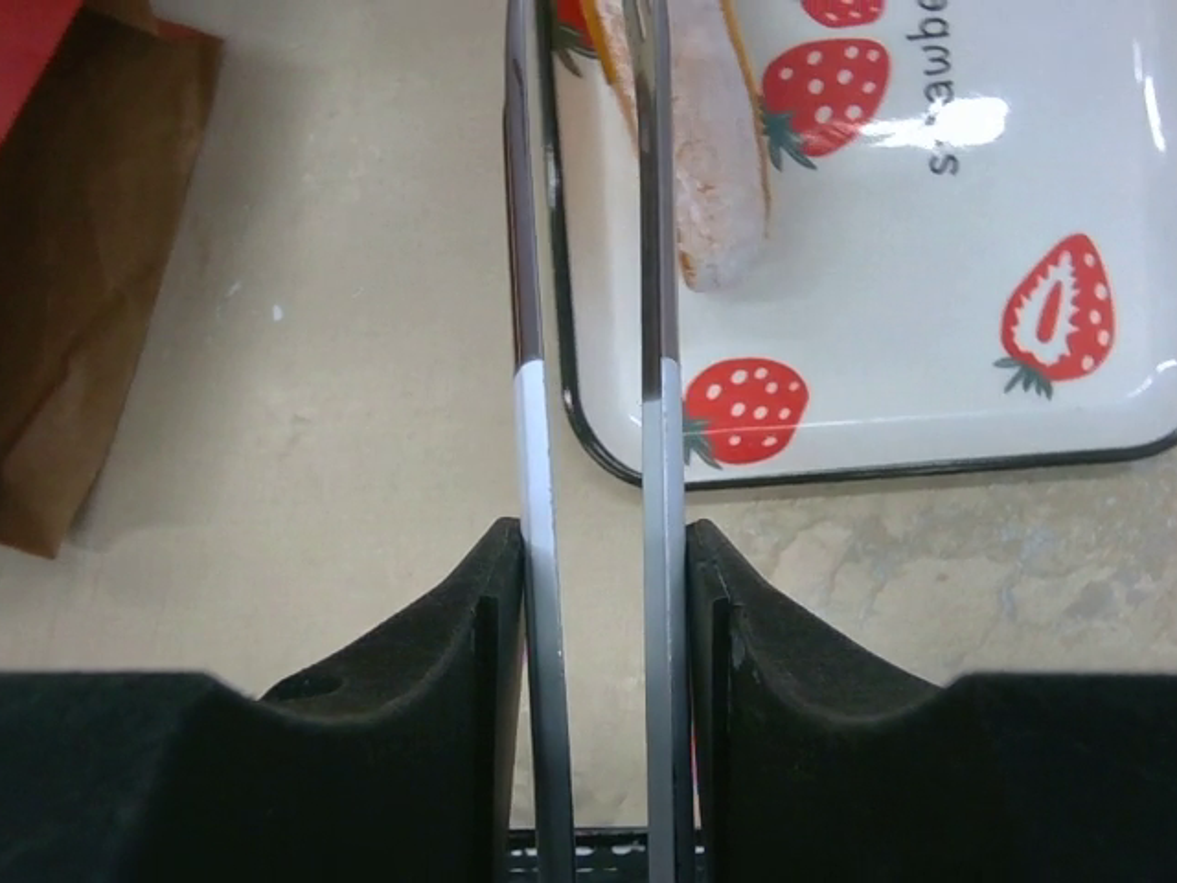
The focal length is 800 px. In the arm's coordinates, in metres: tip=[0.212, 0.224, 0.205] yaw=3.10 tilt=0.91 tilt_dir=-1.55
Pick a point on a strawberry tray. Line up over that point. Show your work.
Strawberry tray: pixel (925, 458)
Spot straight below the gripper: (648, 494)
Offset right in the image: about 0.115 m
Offset up in the image: about 0.015 m
Image right, in the arm's axes = (cos(yaw), sin(yaw)) = (cos(3.10), sin(3.10)) = (-0.999, 0.042)
Image up, in the arm's axes = (-sin(yaw), cos(yaw)) = (-0.042, -0.999)
Move = offset right * image right + offset up * image up = 0.115 * (-0.999, 0.042) + 0.015 * (-0.042, -0.999) = (-0.116, -0.010) m
Target = tip + move = (0.212, 0.224) + (-0.116, -0.010) = (0.096, 0.214) m
Length of the move = sqrt((-0.116)^2 + (-0.010)^2) = 0.116 m
Lined up before the move (within 0.02 m)? 0.116 >= 0.02, so no
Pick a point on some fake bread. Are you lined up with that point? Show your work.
Fake bread: pixel (718, 168)
Spot straight below the gripper: (648, 494)
Offset right in the image: about 0.028 m
Offset up in the image: about 0.121 m
Image right, in the arm's axes = (cos(yaw), sin(yaw)) = (cos(3.10), sin(3.10)) = (-0.999, 0.042)
Image up, in the arm's axes = (-sin(yaw), cos(yaw)) = (-0.042, -0.999)
Move = offset right * image right + offset up * image up = 0.028 * (-0.999, 0.042) + 0.121 * (-0.042, -0.999) = (-0.033, -0.120) m
Target = tip + move = (0.212, 0.224) + (-0.033, -0.120) = (0.179, 0.104) m
Length of the move = sqrt((-0.033)^2 + (-0.120)^2) = 0.124 m
Lined up (within 0.02 m)? 0.124 >= 0.02, so no
